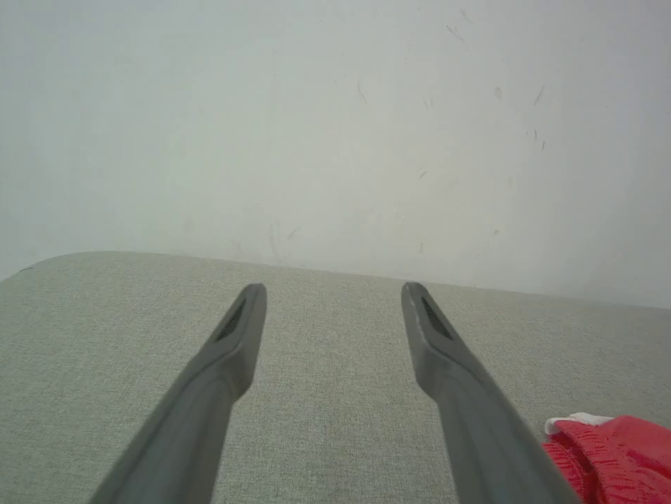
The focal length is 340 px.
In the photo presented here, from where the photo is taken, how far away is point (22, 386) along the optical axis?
0.812ft

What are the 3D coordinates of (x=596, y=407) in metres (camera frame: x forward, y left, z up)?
(0.274, -0.215, -0.128)

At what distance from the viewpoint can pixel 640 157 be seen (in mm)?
536

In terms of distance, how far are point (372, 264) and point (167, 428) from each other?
575 mm

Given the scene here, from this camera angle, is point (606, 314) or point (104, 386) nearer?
point (104, 386)

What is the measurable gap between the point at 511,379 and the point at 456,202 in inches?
13.53

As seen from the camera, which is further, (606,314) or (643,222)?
(643,222)

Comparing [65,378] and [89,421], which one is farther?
[65,378]

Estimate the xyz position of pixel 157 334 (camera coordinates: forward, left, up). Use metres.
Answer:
(0.307, 0.156, -0.072)

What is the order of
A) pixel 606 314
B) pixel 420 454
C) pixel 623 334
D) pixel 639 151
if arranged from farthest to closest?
pixel 639 151 → pixel 606 314 → pixel 623 334 → pixel 420 454

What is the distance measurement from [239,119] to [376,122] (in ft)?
0.679

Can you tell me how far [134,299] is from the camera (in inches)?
13.98

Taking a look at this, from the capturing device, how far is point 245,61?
1.586 feet

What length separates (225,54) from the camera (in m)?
0.479

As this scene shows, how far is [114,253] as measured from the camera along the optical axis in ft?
1.527

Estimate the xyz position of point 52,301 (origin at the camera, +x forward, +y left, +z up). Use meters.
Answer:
(0.345, 0.282, -0.049)

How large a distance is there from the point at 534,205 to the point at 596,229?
135 millimetres

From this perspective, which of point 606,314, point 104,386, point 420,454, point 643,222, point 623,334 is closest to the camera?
point 420,454

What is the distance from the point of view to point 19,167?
1.804 ft

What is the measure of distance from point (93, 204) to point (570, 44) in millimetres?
783

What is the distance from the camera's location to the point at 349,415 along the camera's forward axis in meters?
0.246

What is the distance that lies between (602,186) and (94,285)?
2.464 ft

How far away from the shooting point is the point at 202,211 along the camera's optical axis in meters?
0.584
